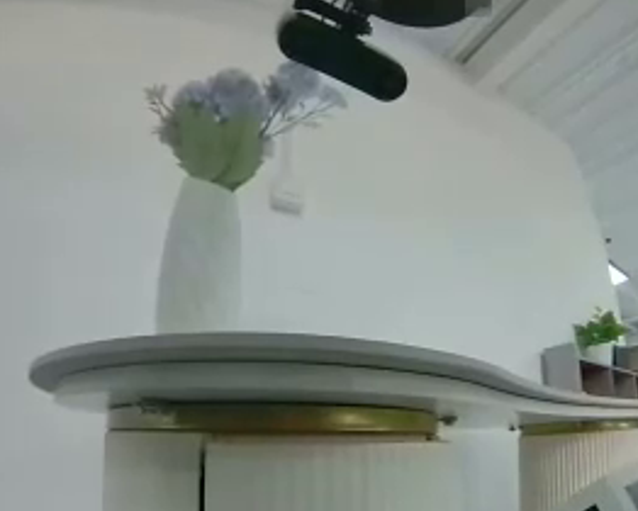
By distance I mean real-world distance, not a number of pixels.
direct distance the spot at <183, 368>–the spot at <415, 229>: 1.10 metres
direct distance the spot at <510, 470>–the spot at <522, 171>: 1.43 metres
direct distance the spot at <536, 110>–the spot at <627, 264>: 2.92 metres
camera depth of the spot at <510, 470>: 0.97 metres
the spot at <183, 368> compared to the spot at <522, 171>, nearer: The spot at <183, 368>
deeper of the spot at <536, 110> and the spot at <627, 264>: The spot at <627, 264>
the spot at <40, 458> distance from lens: 0.51 metres
